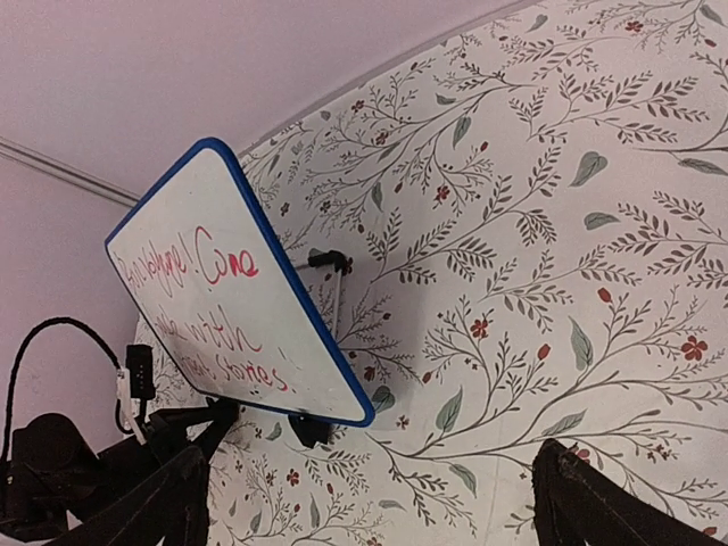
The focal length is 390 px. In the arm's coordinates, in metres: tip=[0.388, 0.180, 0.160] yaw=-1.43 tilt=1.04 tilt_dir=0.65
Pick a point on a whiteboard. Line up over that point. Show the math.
Whiteboard: pixel (203, 266)
Where the gripper would land: (536, 435)
Offset right in the picture ≈ -0.171 m
Offset up in the picture ≈ 0.120 m
Picture right, in the arm's axes = (cos(yaw), sin(yaw)) = (cos(-1.43), sin(-1.43)) = (0.140, -0.990)
Picture up, in the arm's axes = (-sin(yaw), cos(yaw)) = (0.990, 0.140)
Move = offset right · picture right + offset up · picture up = -0.171 · (0.140, -0.990) + 0.120 · (0.990, 0.140) = (0.095, 0.186) m
Target = tip + move = (0.388, 0.180) + (0.095, 0.186) = (0.483, 0.366) m
Distance to move = √(0.095² + 0.186²) = 0.209 m
Lined up before moving (within 0.02 m)? 0.209 ≥ 0.02, so no
